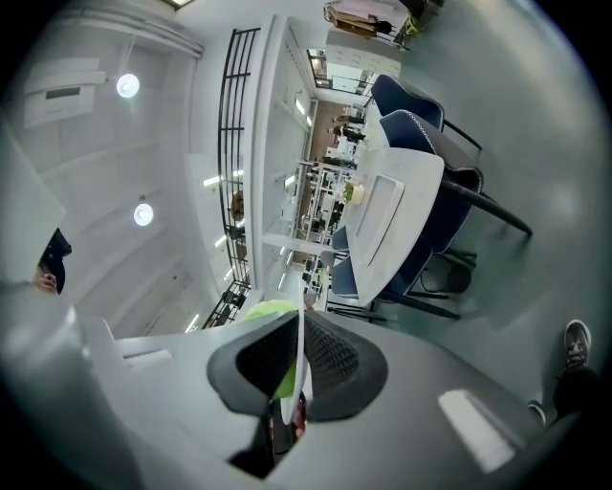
### How far do you reckon the surface at (242, 189) is from the surface at (246, 294), in m? Leave out the unit.
4.21

### In terms of depth, which comes first from the camera: the surface at (203, 318) or the surface at (287, 207)?
surface at (287, 207)

### How do the surface at (242, 189) and the surface at (317, 302) compare, which is closer to the camera?
surface at (317, 302)

### between the surface at (368, 243) and the surface at (227, 210) which is further from camera
surface at (227, 210)

### how far away is the surface at (246, 294) from the camera in this shot
Use m. Leave out the unit.
5.70

### How far is the surface at (368, 243) to the surface at (227, 210), in m? Leave out the unit.
4.49

